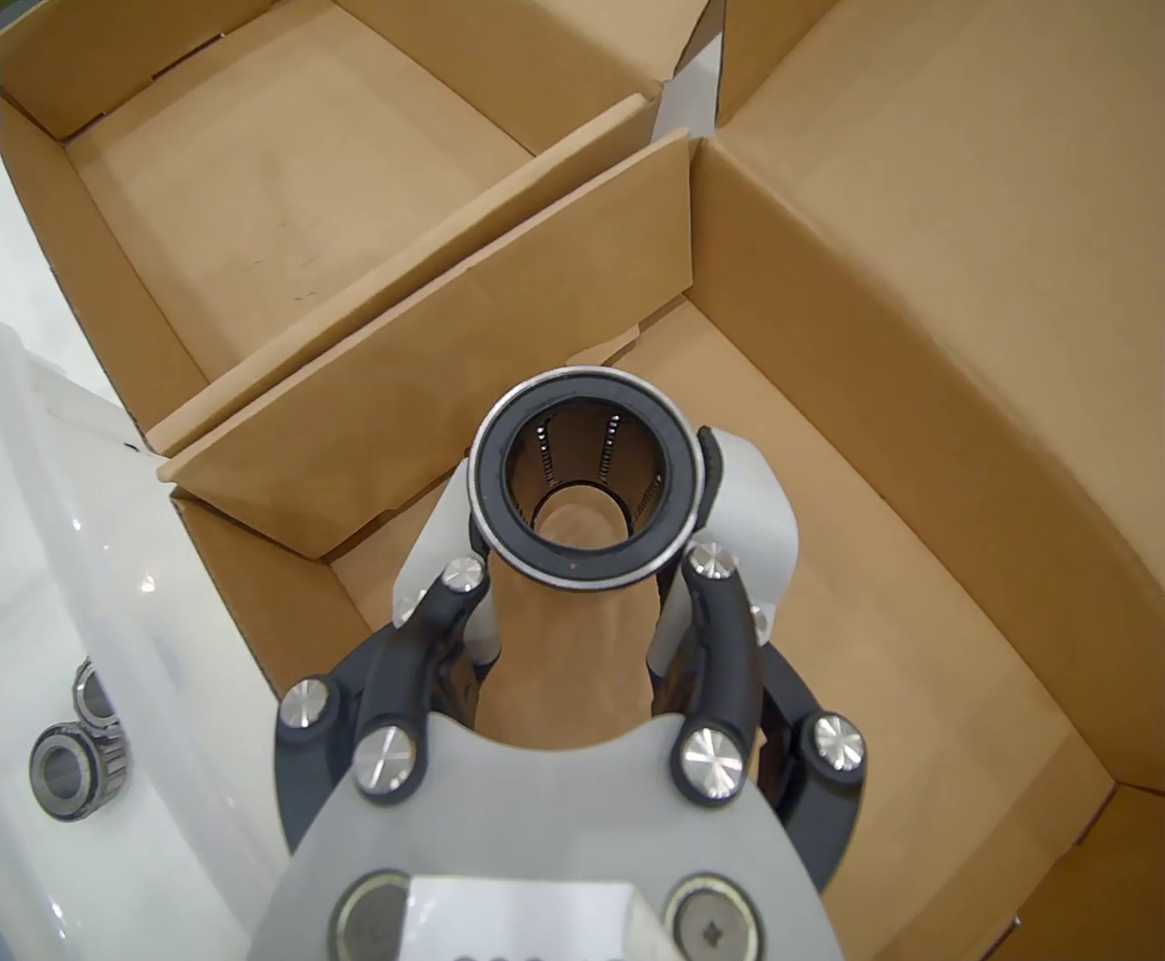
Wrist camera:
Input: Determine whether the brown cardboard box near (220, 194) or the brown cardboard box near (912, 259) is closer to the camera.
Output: brown cardboard box near (912, 259)
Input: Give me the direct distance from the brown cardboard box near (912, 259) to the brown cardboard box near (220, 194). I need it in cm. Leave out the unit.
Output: 32
